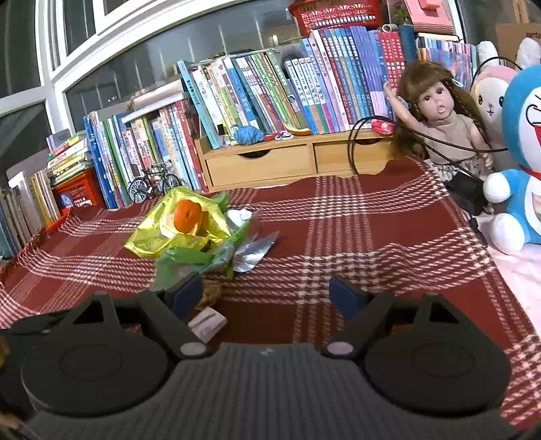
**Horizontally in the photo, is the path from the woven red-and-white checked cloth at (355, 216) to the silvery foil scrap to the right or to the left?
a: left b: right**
a

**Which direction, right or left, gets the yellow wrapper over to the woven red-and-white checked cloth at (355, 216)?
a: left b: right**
b

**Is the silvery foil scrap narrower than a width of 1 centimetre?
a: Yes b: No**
b

